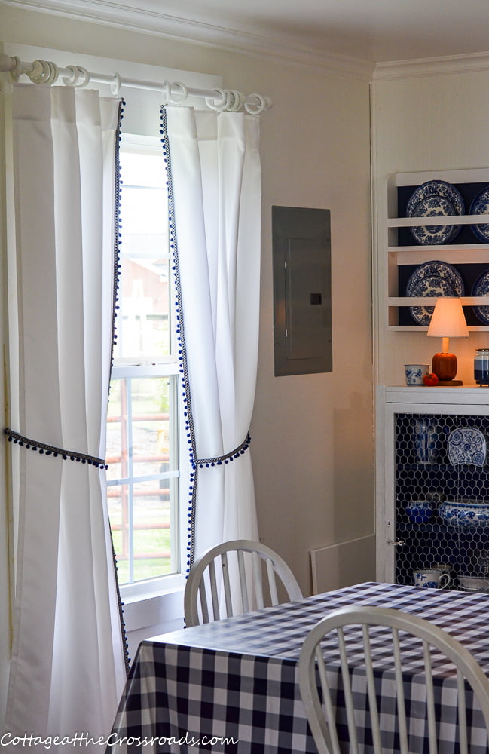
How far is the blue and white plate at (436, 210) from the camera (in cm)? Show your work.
Edge pixels: (406, 216), (457, 216)
True span ≈ 21.2 cm
Apparent span = 457 - 406 = 51 px
Focal length ≈ 940 px
Distance from the camera = focal length × true span / apparent span = 940 × 21.2 / 51 = 390.7 cm
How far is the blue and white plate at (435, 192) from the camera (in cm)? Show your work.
Edge pixels: (406, 206), (464, 204)
True span ≈ 24.5 cm
Apparent span = √((464 - 406)² + (206 - 204)²) = 58 px
Distance from the camera = focal length × true span / apparent span = 940 × 24.5 / 58 = 397.1 cm
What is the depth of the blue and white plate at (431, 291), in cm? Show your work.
Edge pixels: (447, 282), (413, 320)
True span ≈ 21.7 cm
Apparent span = √((447 - 413)² + (320 - 282)²) = 51 px
Distance from the camera = focal length × true span / apparent span = 940 × 21.7 / 51 = 400.0 cm
